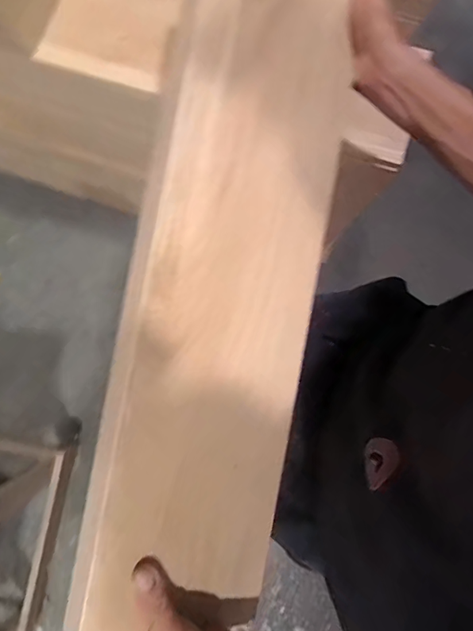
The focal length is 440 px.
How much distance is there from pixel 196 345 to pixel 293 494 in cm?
21.6

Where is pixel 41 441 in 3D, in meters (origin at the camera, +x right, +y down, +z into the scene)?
(-0.594, 0.369, 1.376)

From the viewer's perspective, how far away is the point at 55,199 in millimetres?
1505

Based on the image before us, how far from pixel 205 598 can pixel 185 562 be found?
43 mm

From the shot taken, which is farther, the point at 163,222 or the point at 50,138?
the point at 50,138

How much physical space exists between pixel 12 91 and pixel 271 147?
58.3 centimetres

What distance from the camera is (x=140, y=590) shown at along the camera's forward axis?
14.76 inches

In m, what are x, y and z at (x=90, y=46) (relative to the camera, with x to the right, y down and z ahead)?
(-0.211, -0.391, 0.579)

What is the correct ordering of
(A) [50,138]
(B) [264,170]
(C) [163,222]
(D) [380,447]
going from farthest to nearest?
(A) [50,138] → (B) [264,170] → (C) [163,222] → (D) [380,447]

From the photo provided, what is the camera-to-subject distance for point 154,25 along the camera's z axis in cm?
58.8

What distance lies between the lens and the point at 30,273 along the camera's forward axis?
1554mm

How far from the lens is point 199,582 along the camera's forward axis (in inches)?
16.64

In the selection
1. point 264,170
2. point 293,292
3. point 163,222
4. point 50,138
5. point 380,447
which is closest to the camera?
point 380,447

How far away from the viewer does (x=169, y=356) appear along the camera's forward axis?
35.9 cm

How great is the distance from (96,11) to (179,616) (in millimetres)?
736

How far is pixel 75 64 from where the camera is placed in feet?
1.85

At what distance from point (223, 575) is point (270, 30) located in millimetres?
498

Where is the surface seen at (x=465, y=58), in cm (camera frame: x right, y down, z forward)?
(101.1, -113.9, 180.1)

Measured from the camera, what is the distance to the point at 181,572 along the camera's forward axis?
0.41 m

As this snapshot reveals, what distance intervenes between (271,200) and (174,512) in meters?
0.28

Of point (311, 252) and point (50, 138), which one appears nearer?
point (311, 252)

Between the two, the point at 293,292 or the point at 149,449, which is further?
the point at 293,292

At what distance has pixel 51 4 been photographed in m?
0.60
